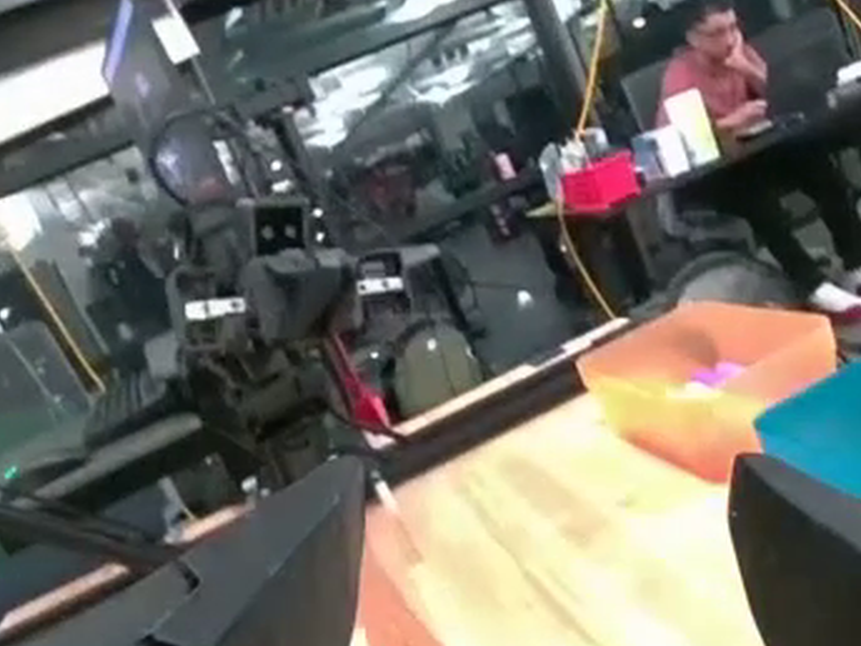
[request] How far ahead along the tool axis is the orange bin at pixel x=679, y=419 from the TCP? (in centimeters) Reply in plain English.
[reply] The axial distance from the jaws to the orange bin is 39.1 cm.
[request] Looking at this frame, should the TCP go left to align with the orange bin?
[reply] No.
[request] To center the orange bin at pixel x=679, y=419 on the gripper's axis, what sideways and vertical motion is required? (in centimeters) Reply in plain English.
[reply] Aligning the claw with the orange bin at pixel x=679, y=419 in the gripper's frame takes 12.1 cm right and 17.6 cm down.
